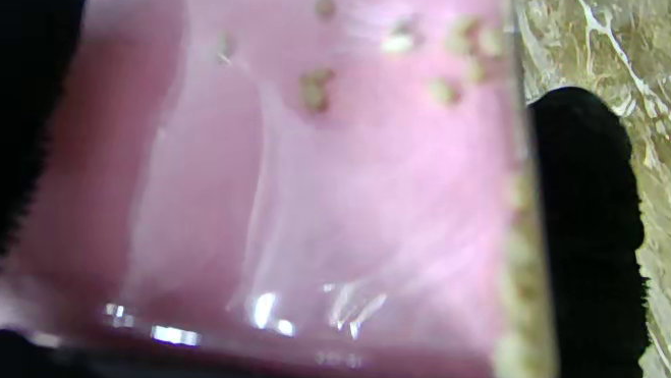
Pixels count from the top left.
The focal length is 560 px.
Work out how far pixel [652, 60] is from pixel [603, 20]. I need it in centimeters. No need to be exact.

roughly 5 centimeters

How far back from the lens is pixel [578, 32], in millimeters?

Estimated at 423 millimeters.

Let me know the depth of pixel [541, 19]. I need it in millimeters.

About 484 millimeters.

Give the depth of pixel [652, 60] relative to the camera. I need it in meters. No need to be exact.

0.35 meters from the camera.

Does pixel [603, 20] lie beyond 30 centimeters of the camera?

Yes.

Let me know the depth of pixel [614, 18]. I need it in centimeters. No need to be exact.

It's roughly 37 centimeters from the lens.

